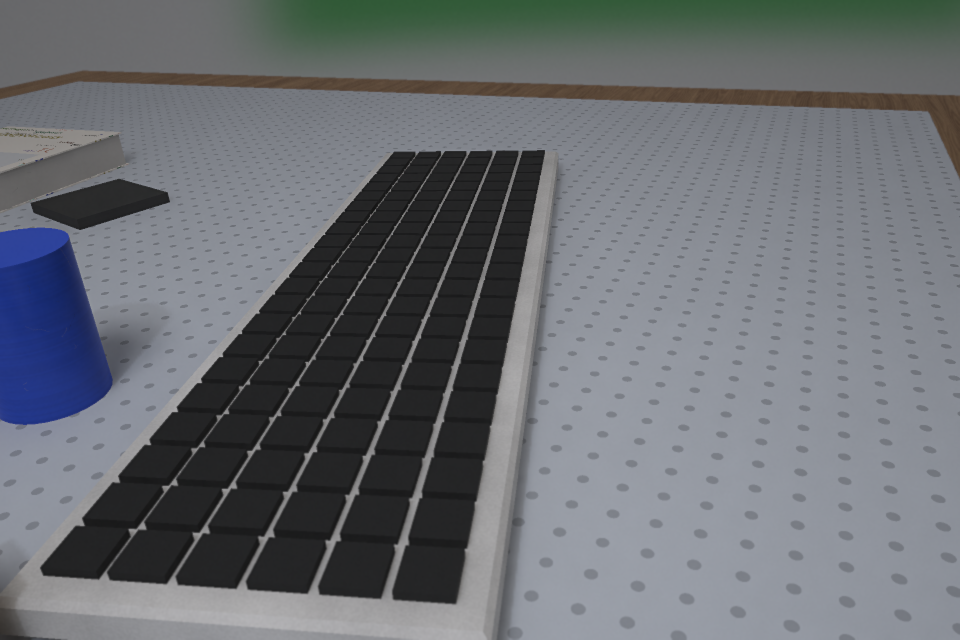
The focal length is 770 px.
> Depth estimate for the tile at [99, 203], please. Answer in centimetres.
51.8cm
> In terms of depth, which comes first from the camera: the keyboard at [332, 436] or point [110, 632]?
Point [110, 632]
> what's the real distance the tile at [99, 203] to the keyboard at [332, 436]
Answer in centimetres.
35.9cm
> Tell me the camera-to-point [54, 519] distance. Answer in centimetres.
24.5cm
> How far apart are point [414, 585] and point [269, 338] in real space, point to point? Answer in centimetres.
15.1cm
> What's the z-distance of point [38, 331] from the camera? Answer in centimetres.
28.1cm
